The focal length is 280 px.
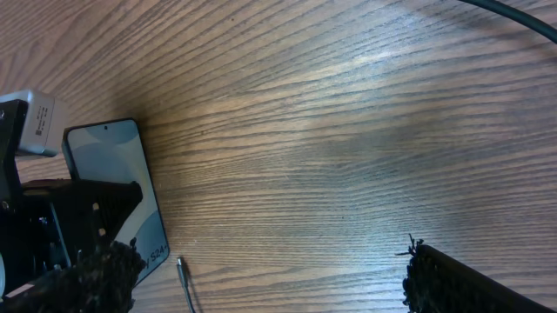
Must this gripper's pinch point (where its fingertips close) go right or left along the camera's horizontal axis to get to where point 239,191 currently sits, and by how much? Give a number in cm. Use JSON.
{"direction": "left", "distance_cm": 3.3}

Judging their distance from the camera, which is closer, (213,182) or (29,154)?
(29,154)

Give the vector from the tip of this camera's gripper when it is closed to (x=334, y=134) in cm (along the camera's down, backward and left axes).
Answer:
(-5.1, -11.9, -4.5)

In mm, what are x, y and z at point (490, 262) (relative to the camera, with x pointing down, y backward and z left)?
(75, -195, -149)

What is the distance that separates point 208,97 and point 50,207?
138 mm

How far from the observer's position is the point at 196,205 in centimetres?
28.6

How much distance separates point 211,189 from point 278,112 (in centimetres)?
10.5

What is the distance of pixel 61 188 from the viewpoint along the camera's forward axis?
0.611 feet

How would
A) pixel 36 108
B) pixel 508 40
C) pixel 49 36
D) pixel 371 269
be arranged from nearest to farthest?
pixel 508 40 → pixel 36 108 → pixel 371 269 → pixel 49 36

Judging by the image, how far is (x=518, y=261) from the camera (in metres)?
0.19

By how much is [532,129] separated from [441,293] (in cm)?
14.9

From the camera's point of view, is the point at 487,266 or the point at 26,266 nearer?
the point at 26,266

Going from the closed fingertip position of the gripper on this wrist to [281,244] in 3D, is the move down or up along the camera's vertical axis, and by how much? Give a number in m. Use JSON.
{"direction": "down", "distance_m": 0.047}

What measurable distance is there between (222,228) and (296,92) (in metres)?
0.15

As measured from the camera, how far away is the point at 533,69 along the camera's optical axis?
161mm

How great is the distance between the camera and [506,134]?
173mm

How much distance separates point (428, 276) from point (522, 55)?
0.505 feet

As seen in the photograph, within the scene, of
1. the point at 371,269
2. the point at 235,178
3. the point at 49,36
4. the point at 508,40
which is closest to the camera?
the point at 508,40

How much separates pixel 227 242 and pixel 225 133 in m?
0.11

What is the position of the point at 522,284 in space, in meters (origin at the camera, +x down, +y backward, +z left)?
(0.088, -0.191, -0.168)

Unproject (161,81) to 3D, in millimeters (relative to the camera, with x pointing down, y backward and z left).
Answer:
(-69, -263, 107)

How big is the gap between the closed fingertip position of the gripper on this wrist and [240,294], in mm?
232

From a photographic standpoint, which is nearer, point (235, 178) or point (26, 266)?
point (26, 266)

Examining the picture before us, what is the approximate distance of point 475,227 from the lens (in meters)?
0.19

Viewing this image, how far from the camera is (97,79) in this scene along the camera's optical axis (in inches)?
11.57

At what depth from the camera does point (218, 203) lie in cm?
27.5

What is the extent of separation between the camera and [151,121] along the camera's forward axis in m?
0.28
